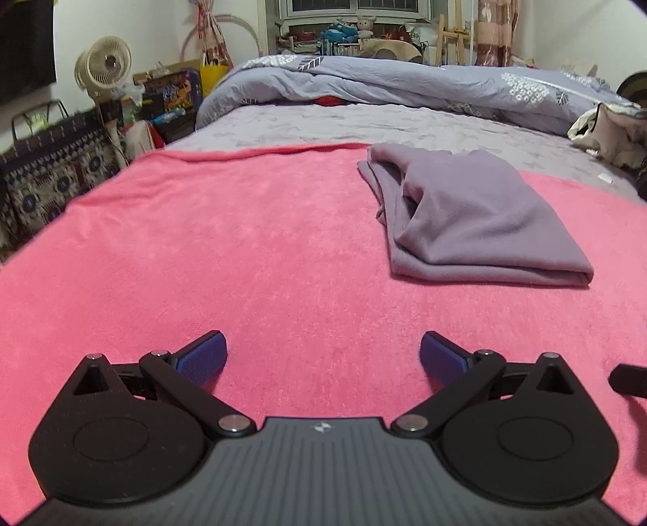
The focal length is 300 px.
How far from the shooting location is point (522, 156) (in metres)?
0.521

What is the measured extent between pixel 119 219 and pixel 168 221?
0.238 ft

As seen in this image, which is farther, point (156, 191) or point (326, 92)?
point (326, 92)

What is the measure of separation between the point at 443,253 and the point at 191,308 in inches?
6.83

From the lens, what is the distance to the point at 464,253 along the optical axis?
0.202 meters

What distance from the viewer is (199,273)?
205 mm

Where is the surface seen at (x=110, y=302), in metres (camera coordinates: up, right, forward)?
(-0.027, -0.151, 0.172)

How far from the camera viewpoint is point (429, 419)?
6.2 cm

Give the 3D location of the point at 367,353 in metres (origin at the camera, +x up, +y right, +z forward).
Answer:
(-0.046, 0.022, 0.149)

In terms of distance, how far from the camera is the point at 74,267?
0.200 metres

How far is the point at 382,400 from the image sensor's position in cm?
12.6

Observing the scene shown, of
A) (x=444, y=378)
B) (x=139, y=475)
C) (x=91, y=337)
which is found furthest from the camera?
(x=91, y=337)

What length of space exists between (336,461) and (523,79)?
1.228 meters

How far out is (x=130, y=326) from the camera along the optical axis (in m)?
0.157

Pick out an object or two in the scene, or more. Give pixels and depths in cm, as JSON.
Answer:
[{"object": "fan", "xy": [106, 65], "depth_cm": 80.2}, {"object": "pink blanket", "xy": [227, 251], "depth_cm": 22.7}]

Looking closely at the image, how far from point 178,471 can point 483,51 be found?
2.467m

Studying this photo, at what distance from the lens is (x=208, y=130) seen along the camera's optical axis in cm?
63.3

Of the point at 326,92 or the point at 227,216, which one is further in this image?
the point at 326,92
